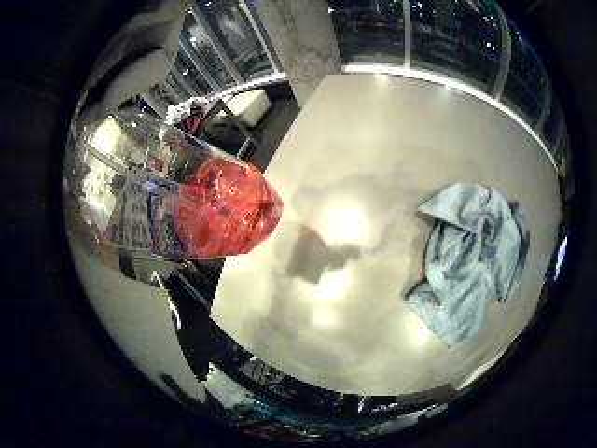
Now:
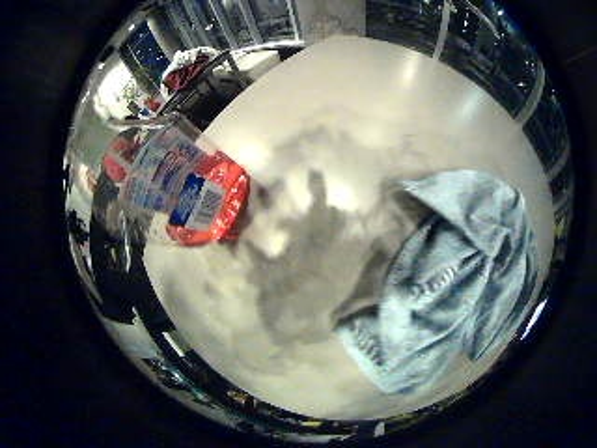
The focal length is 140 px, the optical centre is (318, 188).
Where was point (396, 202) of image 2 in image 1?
[417, 217]
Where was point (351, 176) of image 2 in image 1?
[388, 209]
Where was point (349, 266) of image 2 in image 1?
[402, 261]
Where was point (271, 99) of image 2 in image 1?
[308, 159]
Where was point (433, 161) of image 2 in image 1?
[433, 183]
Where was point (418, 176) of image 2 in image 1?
[426, 197]
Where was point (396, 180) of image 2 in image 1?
[414, 203]
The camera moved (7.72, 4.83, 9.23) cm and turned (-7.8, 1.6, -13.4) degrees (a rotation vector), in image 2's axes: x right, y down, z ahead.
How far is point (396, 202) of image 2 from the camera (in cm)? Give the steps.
Match in image 1: (417, 217)
Lens distortion: too large to triangulate
Depth ≈ 14.2 cm
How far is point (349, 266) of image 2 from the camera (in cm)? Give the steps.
Match in image 1: (402, 261)
Lens distortion: too large to triangulate
Depth ≈ 12.6 cm
